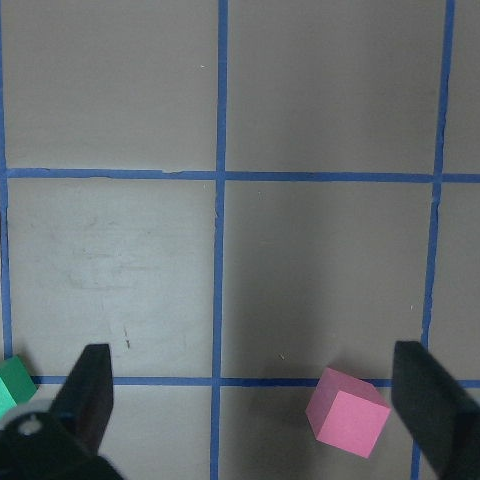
Does nudging the pink cube @ (346, 410) toward the right edge of the picture mean closing in on the green cube @ (4, 385) sideways? Answer: no
If the green cube @ (4, 385) stays put and the pink cube @ (346, 410) is nudged so they touch, which way is the pink cube @ (346, 410) nudged, right or left, as the camera sees it? Answer: left
